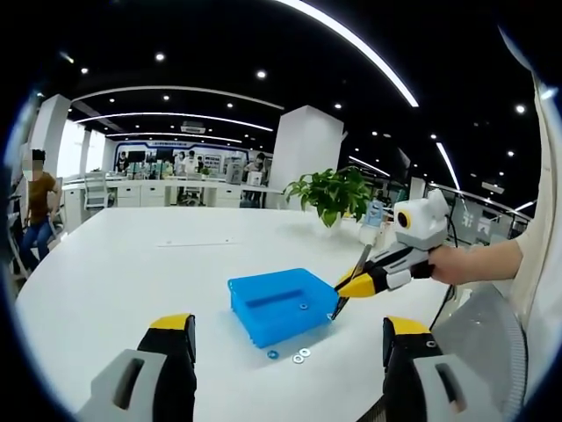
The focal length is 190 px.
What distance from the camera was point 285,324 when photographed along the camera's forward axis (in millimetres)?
227

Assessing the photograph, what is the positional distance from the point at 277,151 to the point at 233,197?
4.571 ft

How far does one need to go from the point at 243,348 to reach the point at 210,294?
0.137 meters

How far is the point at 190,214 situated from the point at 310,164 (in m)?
2.533

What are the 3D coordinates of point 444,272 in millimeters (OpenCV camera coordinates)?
(223, 64, 197)

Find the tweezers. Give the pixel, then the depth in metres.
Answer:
(340, 304), 0.239 metres

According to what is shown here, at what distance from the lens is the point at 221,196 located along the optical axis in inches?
100.69

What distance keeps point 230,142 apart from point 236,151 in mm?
339

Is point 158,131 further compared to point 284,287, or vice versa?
point 158,131

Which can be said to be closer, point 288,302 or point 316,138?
point 288,302

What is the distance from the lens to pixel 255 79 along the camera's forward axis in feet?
7.702

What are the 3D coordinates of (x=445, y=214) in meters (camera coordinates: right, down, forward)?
(0.210, -0.018, 0.189)

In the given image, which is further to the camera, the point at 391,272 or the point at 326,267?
the point at 326,267

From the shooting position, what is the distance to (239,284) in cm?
29.1

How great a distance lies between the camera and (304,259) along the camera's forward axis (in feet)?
1.811

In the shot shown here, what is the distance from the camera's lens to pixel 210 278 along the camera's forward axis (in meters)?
0.365

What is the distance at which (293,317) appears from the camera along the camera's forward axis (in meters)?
0.231

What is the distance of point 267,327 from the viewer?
0.676 ft
